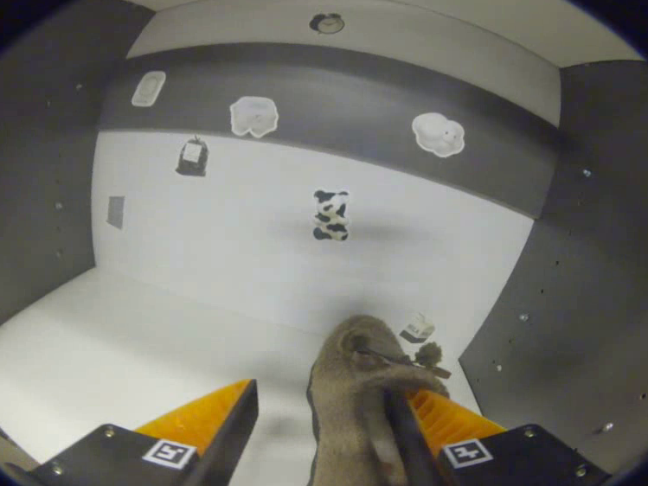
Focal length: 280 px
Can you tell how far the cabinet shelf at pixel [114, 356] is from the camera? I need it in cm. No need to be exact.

Roughly 18 centimeters.

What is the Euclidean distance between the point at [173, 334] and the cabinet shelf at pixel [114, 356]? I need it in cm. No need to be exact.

Roughly 7 centimeters.

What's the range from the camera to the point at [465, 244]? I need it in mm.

Roughly 238 millimeters.

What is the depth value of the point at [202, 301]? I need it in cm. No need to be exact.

Roughly 29 centimeters.

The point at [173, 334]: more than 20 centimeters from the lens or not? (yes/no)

Yes.

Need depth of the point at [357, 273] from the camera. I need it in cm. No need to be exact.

Roughly 26 centimeters.

